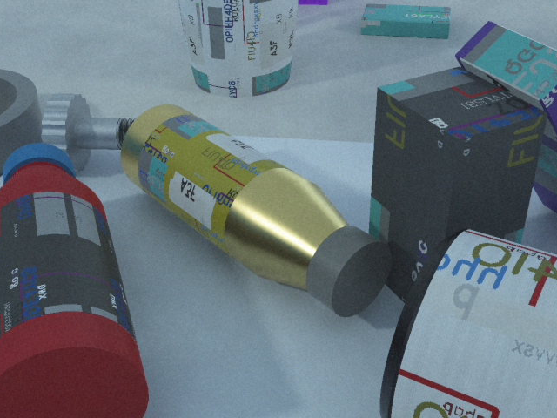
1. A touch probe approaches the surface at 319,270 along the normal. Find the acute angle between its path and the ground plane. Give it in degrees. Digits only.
27
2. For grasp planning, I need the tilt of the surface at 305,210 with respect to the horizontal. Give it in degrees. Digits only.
18
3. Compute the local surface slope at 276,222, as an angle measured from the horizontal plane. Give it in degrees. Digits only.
44
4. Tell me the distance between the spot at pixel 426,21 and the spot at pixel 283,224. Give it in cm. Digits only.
29.3
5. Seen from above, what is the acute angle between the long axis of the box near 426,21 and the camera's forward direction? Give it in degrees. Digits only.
77
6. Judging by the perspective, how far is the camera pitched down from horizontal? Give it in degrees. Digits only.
34
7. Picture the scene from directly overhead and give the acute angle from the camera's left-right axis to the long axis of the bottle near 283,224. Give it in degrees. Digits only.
49
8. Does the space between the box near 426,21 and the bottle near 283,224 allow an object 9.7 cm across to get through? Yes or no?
yes
